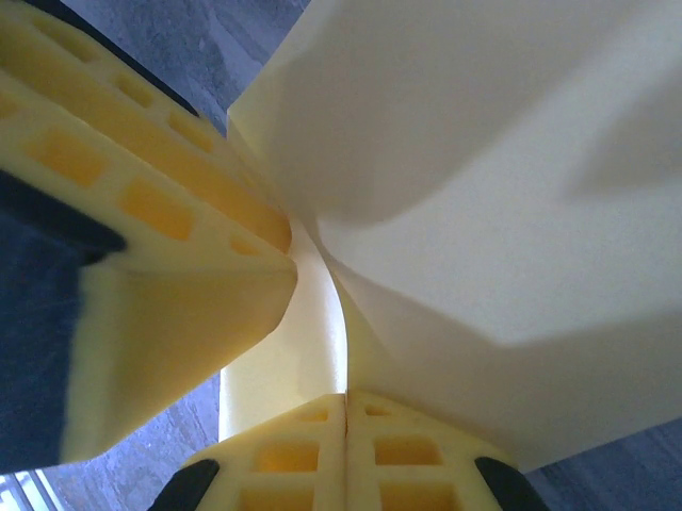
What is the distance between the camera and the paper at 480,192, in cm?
7.2
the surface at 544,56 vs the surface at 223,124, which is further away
surface at 223,124
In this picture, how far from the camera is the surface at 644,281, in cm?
6.1
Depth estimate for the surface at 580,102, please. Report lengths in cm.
6.2
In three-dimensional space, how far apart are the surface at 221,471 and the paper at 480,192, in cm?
6.1
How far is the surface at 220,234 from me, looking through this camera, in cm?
6.3
